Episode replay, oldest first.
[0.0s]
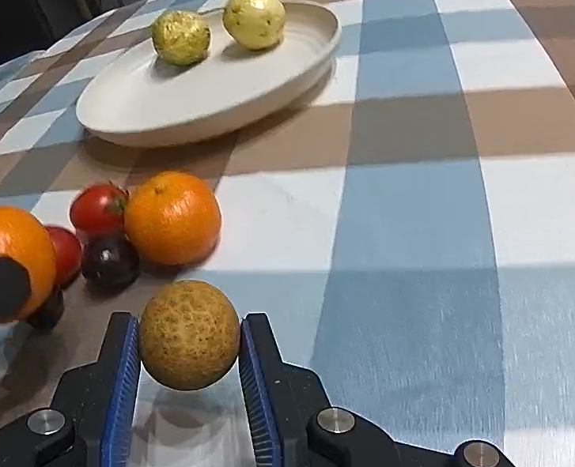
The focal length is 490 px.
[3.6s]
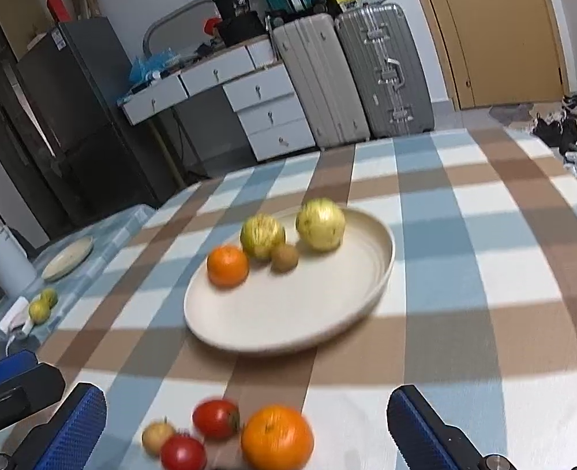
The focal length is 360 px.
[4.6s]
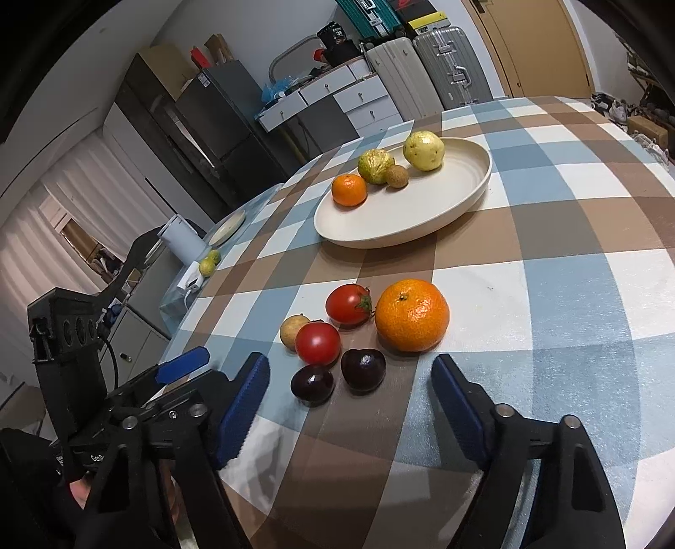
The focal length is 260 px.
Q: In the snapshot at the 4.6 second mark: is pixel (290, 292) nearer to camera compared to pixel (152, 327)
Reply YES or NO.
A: YES
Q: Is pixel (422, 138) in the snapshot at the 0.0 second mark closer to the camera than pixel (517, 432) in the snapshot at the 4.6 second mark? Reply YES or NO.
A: NO
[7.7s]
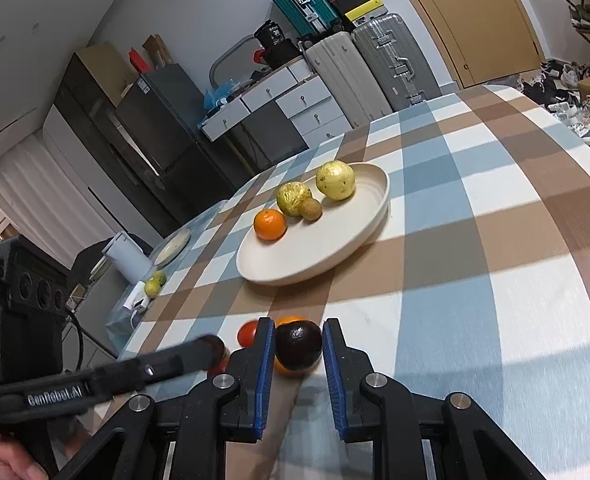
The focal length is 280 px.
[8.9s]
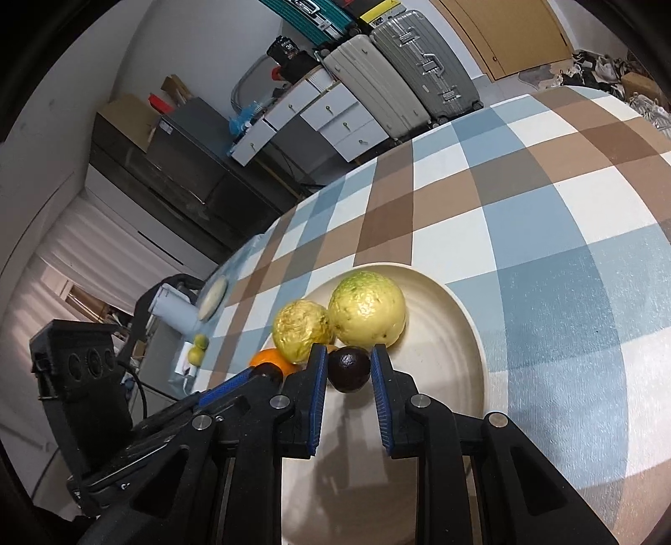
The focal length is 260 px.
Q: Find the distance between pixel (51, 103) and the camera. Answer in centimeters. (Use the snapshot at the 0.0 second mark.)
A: Roughly 42.8 centimetres
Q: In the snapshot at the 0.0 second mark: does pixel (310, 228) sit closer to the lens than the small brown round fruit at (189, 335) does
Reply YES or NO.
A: NO
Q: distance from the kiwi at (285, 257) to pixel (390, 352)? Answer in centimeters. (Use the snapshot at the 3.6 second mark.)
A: Roughly 14.4 centimetres
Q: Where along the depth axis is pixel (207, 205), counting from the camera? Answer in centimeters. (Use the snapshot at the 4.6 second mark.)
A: Roughly 279.0 centimetres
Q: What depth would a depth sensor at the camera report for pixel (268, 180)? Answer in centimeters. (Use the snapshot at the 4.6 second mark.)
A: Roughly 221.1 centimetres
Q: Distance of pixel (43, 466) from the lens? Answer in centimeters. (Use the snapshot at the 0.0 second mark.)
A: Roughly 6.0 centimetres
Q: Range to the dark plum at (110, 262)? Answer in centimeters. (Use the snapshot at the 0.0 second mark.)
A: Roughly 19.5 centimetres
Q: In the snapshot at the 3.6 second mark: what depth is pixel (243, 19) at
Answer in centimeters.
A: Roughly 166.5 centimetres
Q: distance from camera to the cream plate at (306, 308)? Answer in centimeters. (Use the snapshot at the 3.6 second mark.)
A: Roughly 29.5 centimetres
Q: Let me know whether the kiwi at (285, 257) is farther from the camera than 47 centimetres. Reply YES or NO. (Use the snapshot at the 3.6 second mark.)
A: NO
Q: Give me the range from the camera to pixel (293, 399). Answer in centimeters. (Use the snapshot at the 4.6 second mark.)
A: Roughly 16.9 centimetres
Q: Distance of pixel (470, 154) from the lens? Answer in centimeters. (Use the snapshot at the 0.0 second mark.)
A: Roughly 22.1 centimetres
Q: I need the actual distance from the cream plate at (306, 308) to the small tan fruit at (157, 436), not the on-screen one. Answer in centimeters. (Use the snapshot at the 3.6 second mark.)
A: Roughly 15.8 centimetres
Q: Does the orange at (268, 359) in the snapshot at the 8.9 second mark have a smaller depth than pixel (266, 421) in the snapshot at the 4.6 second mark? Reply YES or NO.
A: NO
